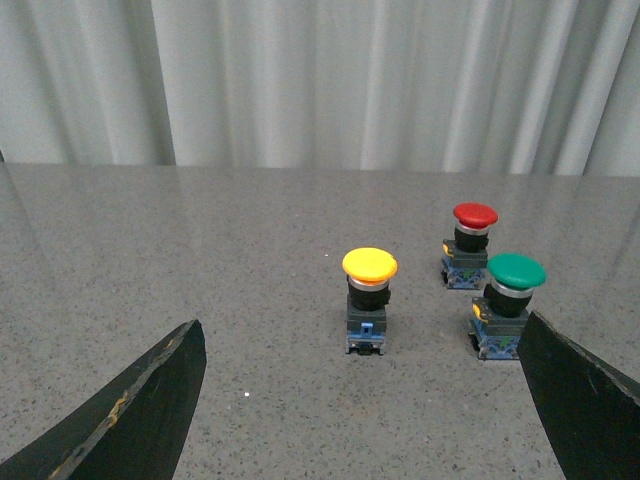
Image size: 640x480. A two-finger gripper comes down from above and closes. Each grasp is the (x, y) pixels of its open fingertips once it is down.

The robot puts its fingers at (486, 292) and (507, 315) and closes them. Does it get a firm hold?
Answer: No

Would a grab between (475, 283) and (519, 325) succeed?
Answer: Yes

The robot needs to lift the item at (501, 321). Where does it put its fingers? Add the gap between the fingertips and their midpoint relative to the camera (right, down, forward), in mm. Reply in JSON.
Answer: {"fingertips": [[467, 301], [544, 301]], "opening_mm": 58, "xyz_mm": [137, 41, 292]}

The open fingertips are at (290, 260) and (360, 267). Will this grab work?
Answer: No

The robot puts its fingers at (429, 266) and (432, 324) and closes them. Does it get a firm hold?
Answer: No

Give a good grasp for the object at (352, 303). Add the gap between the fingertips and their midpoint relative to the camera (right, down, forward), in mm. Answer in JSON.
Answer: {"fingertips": [[327, 293], [407, 298]], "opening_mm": 59, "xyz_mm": [35, 37, 294]}

